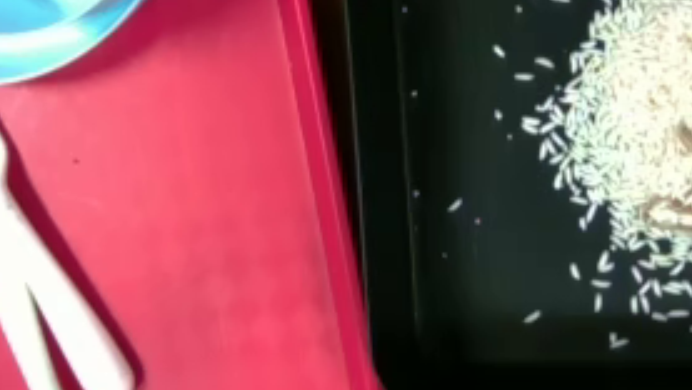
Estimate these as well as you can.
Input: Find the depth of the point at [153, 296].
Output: About 33.8 centimeters
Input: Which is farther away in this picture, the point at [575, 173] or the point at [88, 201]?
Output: The point at [88, 201]
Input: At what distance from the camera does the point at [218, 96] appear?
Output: About 32.3 centimeters
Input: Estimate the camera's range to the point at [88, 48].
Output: About 31.2 centimeters
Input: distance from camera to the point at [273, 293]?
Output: About 32.5 centimeters
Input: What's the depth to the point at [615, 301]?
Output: About 29.3 centimeters
